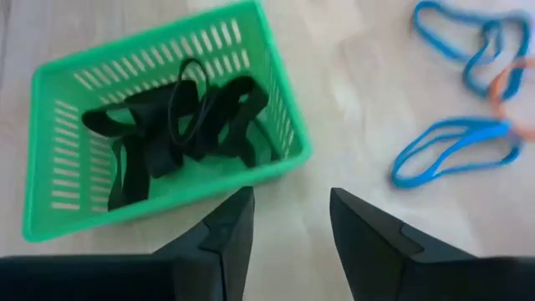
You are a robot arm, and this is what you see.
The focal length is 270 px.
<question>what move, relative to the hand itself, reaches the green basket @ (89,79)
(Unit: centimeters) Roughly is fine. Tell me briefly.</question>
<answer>13 cm left, 4 cm up and 9 cm forward to reach the green basket @ (89,79).</answer>
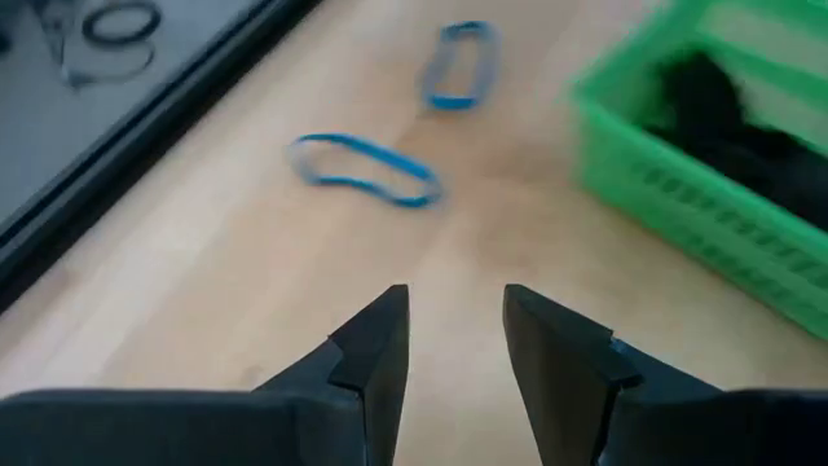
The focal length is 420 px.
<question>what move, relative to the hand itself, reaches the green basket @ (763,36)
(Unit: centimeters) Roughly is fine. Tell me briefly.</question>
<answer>15 cm right, 8 cm up and 11 cm forward to reach the green basket @ (763,36).</answer>
